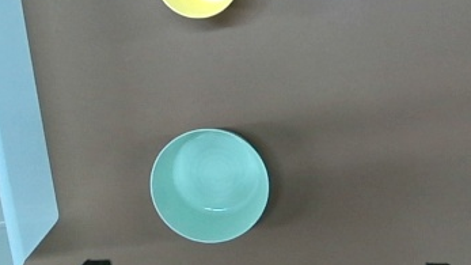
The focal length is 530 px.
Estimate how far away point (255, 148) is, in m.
0.57
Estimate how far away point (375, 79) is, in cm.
56.0
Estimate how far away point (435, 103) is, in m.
0.56
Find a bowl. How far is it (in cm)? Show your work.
Location: (208, 182)
Edge pixels: (151, 186), (268, 186)
Size in the image = 268 - 151 = 117 px
Physical size ≈ 12.3 cm
Distance = focal length × physical size / size in the image = 530 × 12.3 / 117 = 55.7 cm
